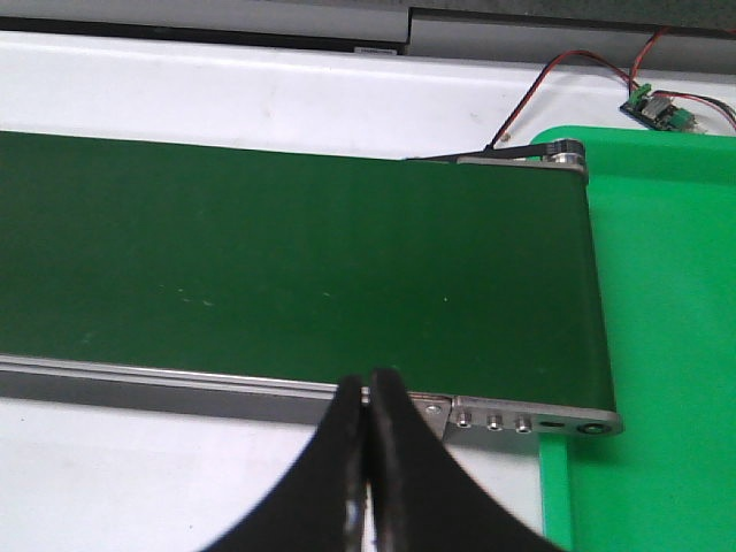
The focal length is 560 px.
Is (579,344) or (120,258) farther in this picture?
(120,258)

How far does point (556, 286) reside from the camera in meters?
0.302

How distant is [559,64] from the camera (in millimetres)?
498

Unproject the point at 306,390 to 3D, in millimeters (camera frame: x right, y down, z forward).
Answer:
(-28, 63, 277)

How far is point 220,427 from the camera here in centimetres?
33.1

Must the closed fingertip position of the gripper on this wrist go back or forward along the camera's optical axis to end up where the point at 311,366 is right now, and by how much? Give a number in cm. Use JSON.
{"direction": "forward", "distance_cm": 16.4}

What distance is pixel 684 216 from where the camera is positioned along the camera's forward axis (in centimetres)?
40.6

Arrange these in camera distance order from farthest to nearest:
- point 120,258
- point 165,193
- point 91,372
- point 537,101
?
1. point 537,101
2. point 165,193
3. point 120,258
4. point 91,372

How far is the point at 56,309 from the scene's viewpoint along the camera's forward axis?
0.296m

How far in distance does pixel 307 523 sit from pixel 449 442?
0.277 meters

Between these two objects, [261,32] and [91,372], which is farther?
[261,32]

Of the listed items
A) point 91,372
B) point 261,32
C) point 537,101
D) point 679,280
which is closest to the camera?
point 91,372

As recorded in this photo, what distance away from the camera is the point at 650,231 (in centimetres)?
39.9

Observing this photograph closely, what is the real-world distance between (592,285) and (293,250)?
0.163m

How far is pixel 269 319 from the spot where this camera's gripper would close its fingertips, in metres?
0.184

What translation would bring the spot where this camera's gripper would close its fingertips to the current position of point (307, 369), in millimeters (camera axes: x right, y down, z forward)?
(-31, 21, 163)

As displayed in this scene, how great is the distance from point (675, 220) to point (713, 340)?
94 millimetres

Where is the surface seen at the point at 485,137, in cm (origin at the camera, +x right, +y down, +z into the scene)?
(9.7, -10.0, 45.3)

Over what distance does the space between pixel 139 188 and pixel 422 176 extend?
16.9 cm

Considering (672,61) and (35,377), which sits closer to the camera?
(35,377)

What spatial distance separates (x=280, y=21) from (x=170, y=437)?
1.183ft

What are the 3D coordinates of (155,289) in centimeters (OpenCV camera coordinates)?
(-11.1, 1.4, 30.3)

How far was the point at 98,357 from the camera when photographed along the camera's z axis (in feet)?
0.930

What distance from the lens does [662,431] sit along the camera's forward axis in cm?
32.3

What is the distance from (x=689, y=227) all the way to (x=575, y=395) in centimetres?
20.3

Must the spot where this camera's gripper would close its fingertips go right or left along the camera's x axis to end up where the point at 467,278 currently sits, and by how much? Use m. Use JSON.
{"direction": "right", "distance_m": 0.053}

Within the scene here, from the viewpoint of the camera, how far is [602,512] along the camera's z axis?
301 millimetres
